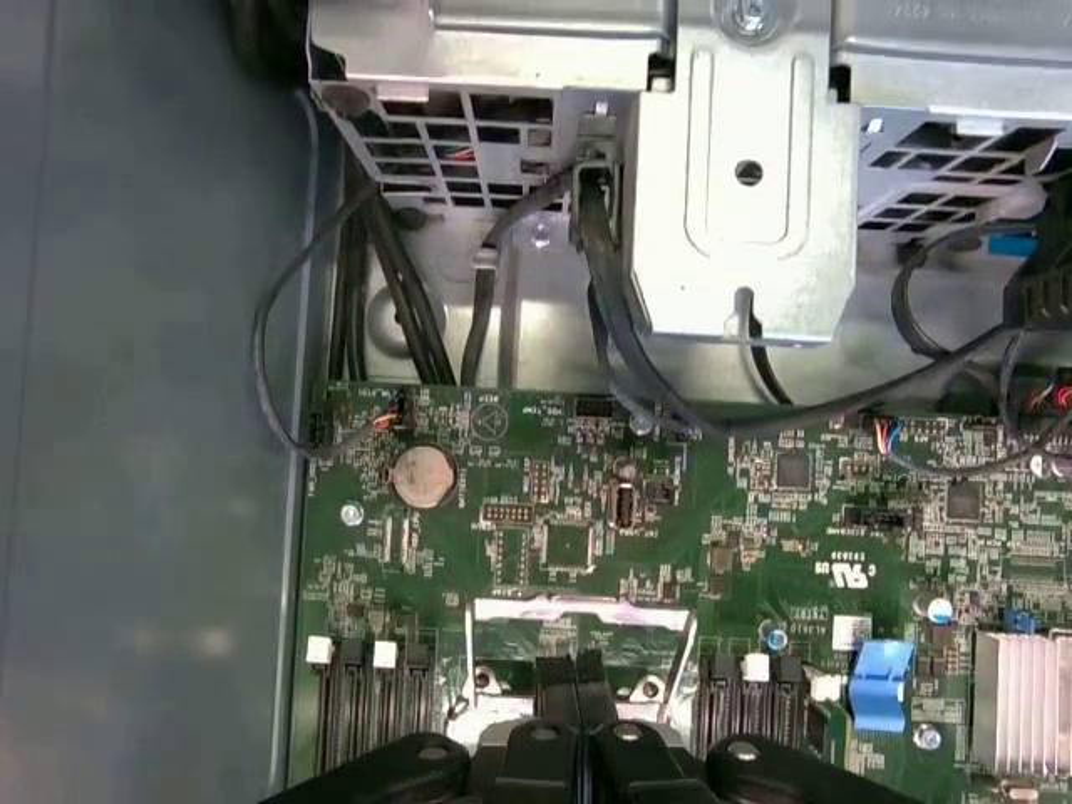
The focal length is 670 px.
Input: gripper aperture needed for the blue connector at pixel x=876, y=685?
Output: 1.8 cm
